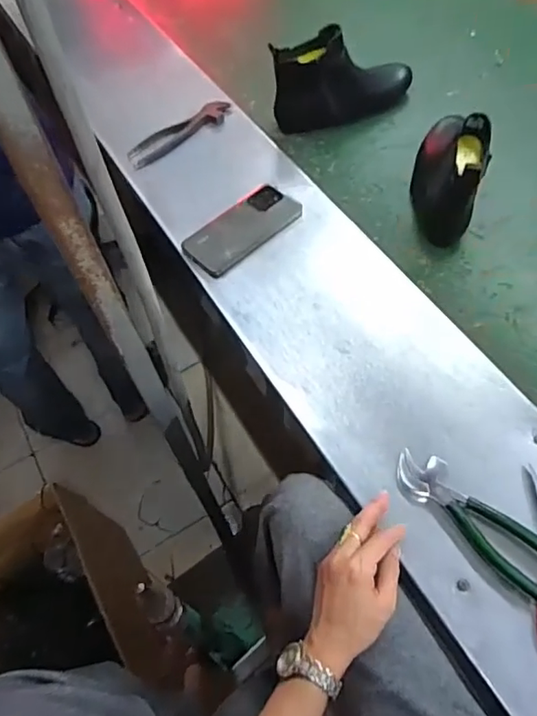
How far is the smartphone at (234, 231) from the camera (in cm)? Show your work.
Opposite edges: (195, 263), (287, 195)
Physical size across the line of sight ≈ 16.3 cm
Size in the image = √((287 - 195)² + (263 - 195)²) = 114 px
Focal length ≈ 540 px
Distance = focal length × physical size / size in the image = 540 × 16.3 / 114 = 77.2 cm
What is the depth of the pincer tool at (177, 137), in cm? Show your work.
Opposite edges: (130, 161), (231, 104)
Physical size across the line of sight ≈ 19.4 cm
Size in the image = √((231 - 130)² + (161 - 104)²) = 116 px
Distance = focal length × physical size / size in the image = 540 × 19.4 / 116 = 90.3 cm
